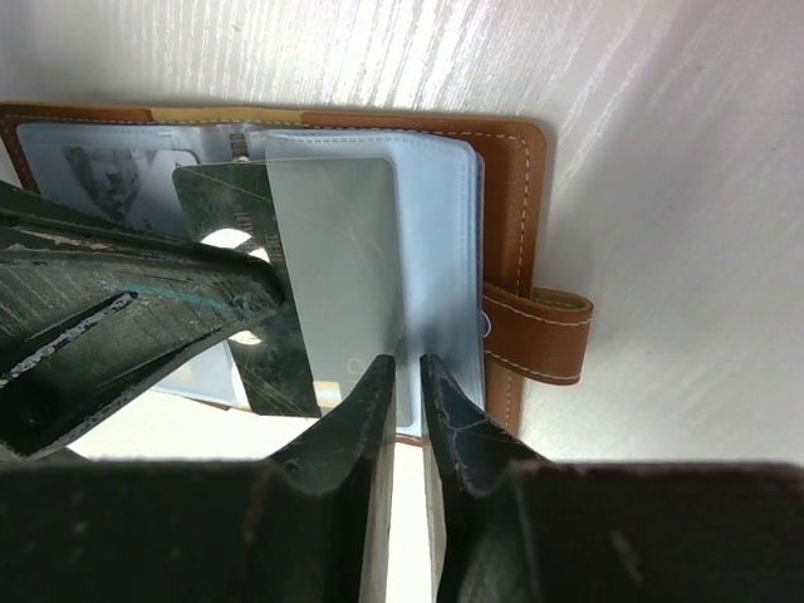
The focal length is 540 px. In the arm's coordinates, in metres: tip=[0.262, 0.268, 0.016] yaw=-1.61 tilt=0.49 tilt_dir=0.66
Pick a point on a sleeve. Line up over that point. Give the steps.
Sleeve: pixel (333, 264)
Spot straight below the gripper: (409, 359)
Error right in the image ≈ -0.020 m
Error up in the image ≈ 0.027 m
Image right, in the arm's axes = (cos(yaw), sin(yaw)) = (cos(-1.61), sin(-1.61)) = (-0.039, -0.999)
Image up, in the arm's axes = (-sin(yaw), cos(yaw)) = (0.999, -0.039)
Move = error right * image right + error up * image up = -0.020 * (-0.039, -0.999) + 0.027 * (0.999, -0.039) = (0.028, 0.019) m
New position = tip + move = (0.262, 0.268) + (0.028, 0.019) = (0.290, 0.287) m
Distance to move = sqrt(0.028^2 + 0.019^2) = 0.034 m
Lined up before moving (within 0.02 m)? 0.034 >= 0.02, so no
